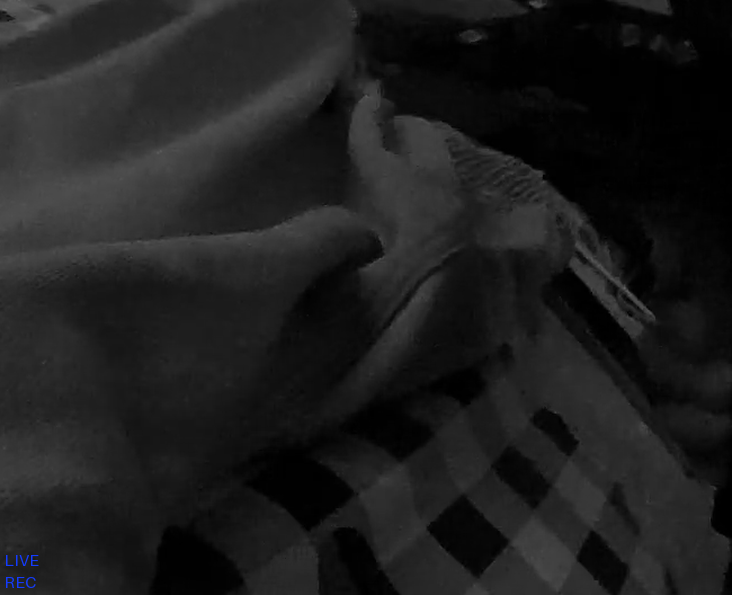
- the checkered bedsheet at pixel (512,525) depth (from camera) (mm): 236
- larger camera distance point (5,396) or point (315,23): point (315,23)
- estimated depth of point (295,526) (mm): 179
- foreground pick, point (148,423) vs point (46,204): point (148,423)
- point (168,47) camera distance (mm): 294
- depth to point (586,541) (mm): 253
